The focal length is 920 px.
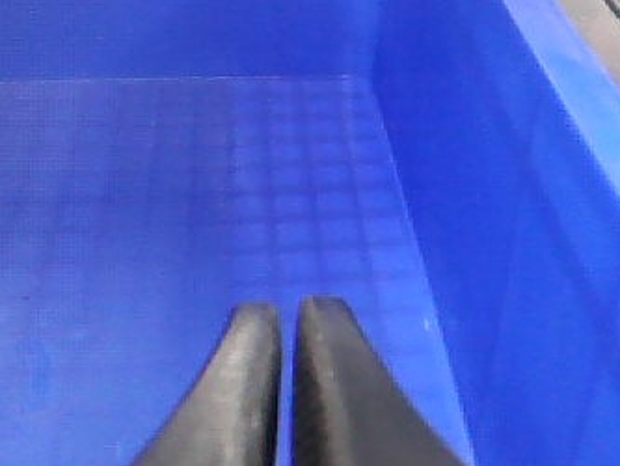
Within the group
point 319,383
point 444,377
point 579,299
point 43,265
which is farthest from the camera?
point 43,265

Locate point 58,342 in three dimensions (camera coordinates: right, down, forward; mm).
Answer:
(-102, 44, 378)

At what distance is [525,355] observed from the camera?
27.6 cm

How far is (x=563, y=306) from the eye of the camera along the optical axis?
24.3 centimetres

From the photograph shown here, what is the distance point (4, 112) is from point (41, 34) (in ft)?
0.16

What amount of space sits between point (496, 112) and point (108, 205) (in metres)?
0.22

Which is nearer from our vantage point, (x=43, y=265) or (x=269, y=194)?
(x=43, y=265)

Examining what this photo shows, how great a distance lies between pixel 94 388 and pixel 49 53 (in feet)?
0.78

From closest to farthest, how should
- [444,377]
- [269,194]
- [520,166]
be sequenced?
[520,166]
[444,377]
[269,194]

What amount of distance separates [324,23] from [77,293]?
0.707ft

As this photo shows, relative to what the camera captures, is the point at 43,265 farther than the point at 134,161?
No

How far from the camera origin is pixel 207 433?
0.09 meters

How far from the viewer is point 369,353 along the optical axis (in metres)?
0.10

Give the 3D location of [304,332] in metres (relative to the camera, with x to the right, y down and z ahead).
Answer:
(-0.001, 0.012, 0.109)

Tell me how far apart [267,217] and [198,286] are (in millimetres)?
55

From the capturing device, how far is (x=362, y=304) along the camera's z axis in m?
0.39

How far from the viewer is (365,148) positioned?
1.576 ft

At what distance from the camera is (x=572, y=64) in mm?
249

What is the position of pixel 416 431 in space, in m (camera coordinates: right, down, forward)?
(0.010, 0.018, 0.088)

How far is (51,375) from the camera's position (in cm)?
36.4

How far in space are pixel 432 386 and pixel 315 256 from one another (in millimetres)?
88

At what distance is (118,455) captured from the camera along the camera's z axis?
1.096 feet

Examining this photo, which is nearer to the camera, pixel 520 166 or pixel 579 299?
pixel 579 299
